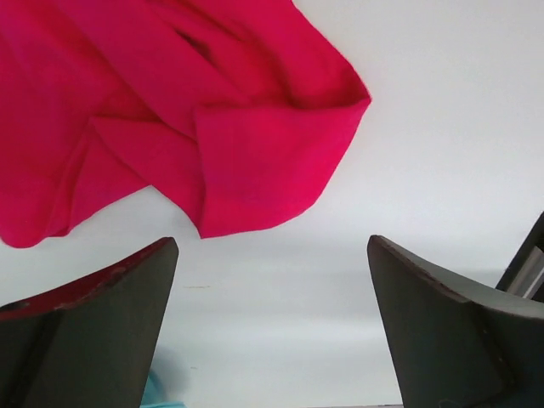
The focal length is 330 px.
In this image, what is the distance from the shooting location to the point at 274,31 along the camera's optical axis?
191 millimetres

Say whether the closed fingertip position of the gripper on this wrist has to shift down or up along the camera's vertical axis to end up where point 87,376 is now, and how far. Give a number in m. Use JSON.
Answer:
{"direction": "down", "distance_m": 0.023}

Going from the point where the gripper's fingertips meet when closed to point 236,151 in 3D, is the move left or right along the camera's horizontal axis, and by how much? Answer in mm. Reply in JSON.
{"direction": "left", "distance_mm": 24}

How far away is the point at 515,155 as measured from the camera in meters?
0.266

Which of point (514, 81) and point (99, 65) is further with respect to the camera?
point (514, 81)

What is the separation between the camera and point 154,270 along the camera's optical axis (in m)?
0.123

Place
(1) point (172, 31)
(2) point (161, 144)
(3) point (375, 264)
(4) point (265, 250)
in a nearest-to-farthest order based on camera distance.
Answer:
(3) point (375, 264) → (1) point (172, 31) → (2) point (161, 144) → (4) point (265, 250)

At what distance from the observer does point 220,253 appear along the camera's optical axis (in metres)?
0.301

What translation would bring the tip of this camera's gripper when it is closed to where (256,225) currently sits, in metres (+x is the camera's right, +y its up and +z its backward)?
(-0.013, 0.003, -0.117)

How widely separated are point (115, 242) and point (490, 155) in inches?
12.59

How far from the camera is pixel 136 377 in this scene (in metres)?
0.107

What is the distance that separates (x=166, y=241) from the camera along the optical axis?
5.51 inches

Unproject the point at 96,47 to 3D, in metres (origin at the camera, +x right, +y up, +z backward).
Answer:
(-0.108, 0.096, -0.199)

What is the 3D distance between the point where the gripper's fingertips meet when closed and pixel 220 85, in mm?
108

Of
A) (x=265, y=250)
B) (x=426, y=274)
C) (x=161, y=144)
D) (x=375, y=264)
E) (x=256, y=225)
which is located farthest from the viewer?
(x=265, y=250)

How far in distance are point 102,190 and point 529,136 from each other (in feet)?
1.085

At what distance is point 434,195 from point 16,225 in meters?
0.337

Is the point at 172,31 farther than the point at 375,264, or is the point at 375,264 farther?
the point at 172,31

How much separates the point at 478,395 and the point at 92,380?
0.301 ft

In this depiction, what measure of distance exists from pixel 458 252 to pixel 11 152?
1.258 feet

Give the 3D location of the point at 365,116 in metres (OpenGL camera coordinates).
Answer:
(0.066, 0.065, -0.239)

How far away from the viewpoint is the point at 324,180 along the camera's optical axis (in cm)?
25.0

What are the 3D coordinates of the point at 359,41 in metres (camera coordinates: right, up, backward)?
(0.055, 0.106, -0.212)

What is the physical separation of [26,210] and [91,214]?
0.147 feet

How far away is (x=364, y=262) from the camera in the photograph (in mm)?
319

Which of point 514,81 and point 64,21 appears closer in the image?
point 64,21

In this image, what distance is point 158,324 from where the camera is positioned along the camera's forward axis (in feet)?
0.420
